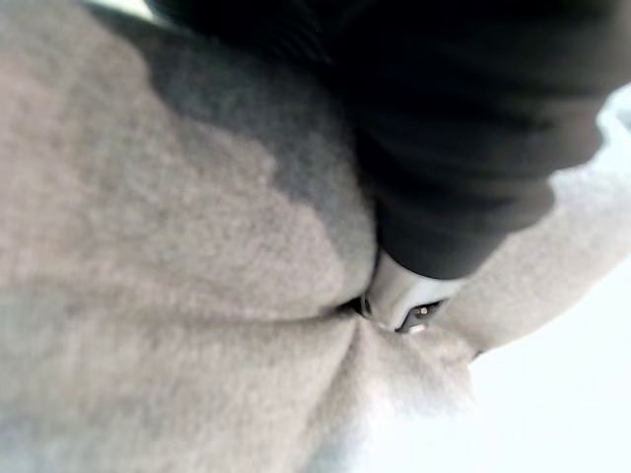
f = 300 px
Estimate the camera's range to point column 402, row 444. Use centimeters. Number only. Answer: 8.7
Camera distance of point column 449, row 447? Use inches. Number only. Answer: 3.6
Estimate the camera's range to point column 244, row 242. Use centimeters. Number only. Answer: 6.8
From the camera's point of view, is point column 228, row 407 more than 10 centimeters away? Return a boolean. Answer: False
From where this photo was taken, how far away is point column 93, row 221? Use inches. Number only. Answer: 2.2
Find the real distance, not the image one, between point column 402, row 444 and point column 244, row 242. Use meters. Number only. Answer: 0.074
